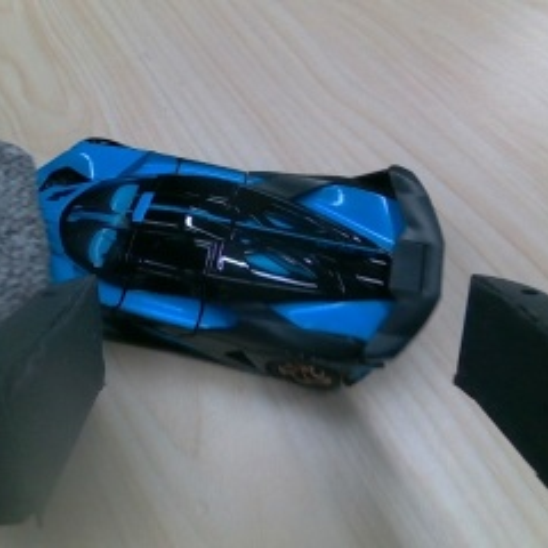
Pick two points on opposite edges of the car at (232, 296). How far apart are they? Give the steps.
Physical size ~ 6.2 cm
Edges: (226, 364), (244, 171)
Size in the image = sqrt((244 - 226)**2 + (364 - 171)**2) = 194 px
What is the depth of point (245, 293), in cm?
14.4
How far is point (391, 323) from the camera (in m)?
0.132
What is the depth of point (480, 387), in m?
0.093
